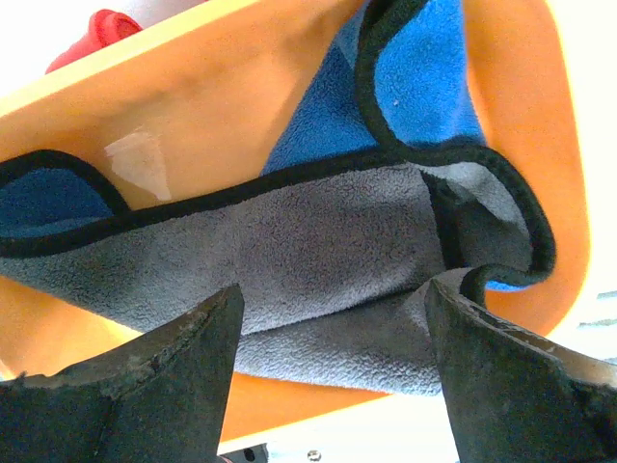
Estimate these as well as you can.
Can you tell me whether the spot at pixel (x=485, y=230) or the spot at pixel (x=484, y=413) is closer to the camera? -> the spot at pixel (x=484, y=413)
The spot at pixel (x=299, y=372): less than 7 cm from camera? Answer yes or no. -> no
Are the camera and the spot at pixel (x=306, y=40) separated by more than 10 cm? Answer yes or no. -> yes
